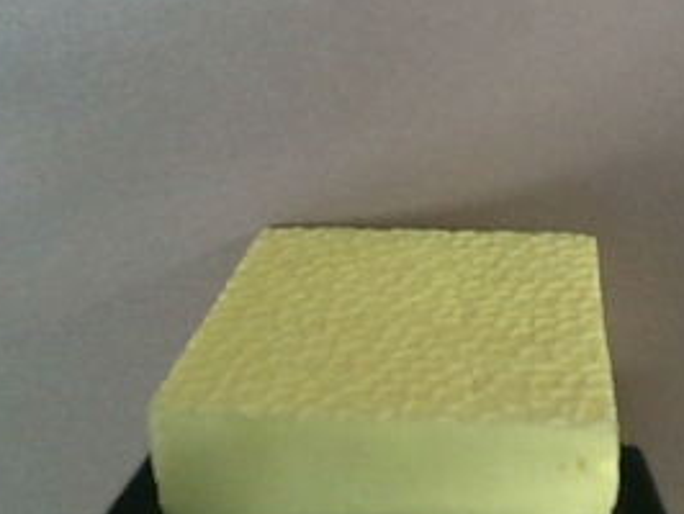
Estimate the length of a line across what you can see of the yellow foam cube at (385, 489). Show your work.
Actual size ≈ 5.8 cm
Endpoints: (160, 489), (615, 489)
Size in pixels = 615 - 160 = 455 px
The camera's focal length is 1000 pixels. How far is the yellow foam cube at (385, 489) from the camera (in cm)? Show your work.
Distance from the camera = focal length * actual size / size in pixels = 1000 * 5.8 / 455 = 12.7 cm
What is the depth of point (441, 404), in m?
0.126
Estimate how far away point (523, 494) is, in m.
0.125
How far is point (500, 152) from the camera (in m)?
0.172
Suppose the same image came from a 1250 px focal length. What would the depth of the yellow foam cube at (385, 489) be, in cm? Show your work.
Distance from the camera = focal length * actual size / size in pixels = 1250 * 5.8 / 455 = 15.9 cm
